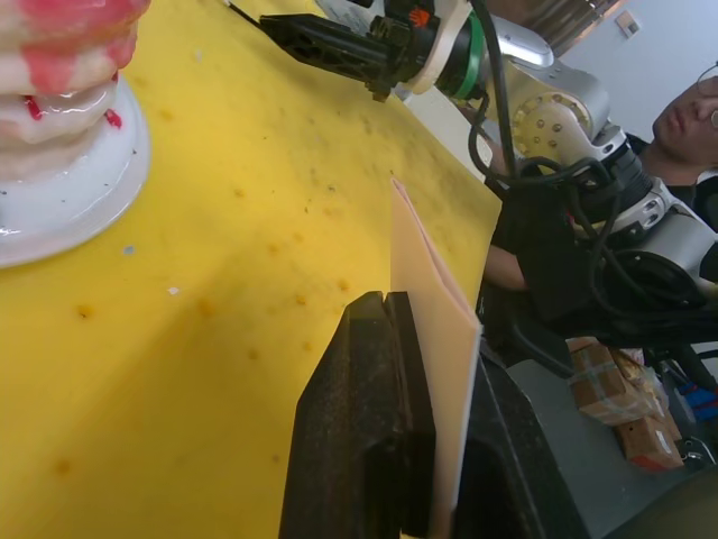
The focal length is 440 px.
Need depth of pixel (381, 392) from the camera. roughly 6.2 cm
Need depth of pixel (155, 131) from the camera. roughly 17.3 cm
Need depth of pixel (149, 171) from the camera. roughly 16.1 cm
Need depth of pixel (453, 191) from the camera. roughly 36.2 cm
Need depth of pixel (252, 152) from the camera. roughly 20.9 cm
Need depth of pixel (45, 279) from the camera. roughly 11.8 cm
